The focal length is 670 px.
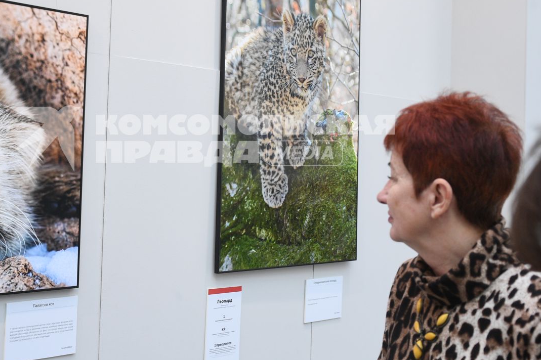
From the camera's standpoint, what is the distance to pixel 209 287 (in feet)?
10.6

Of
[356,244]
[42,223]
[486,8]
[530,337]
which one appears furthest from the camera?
[486,8]

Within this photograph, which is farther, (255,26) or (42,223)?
(255,26)

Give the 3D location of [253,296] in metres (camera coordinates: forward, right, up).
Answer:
(3.45, -0.09, -0.58)

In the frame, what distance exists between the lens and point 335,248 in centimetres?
386

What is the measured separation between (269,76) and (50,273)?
1511 mm

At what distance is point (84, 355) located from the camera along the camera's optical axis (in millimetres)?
2744

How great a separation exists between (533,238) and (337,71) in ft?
10.2

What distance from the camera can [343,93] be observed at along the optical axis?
3.88 m

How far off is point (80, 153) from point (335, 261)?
1759mm

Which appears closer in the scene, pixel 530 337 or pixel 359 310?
pixel 530 337

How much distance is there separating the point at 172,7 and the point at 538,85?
2817 mm

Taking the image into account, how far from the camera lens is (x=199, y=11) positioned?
3.14 meters

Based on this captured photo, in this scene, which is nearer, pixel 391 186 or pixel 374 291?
pixel 391 186

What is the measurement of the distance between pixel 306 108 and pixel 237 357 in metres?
1.34

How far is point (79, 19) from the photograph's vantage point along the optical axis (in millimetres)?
2619

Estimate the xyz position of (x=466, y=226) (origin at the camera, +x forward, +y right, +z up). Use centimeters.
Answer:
(186, 52, -12)

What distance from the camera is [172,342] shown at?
3.10 metres

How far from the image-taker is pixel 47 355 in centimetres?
260

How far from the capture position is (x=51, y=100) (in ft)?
8.28

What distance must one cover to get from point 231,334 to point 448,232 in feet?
5.65

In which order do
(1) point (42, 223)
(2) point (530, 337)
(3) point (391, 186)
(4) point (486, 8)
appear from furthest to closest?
(4) point (486, 8), (1) point (42, 223), (3) point (391, 186), (2) point (530, 337)

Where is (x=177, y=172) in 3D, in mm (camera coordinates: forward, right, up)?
(3081, -430, 34)
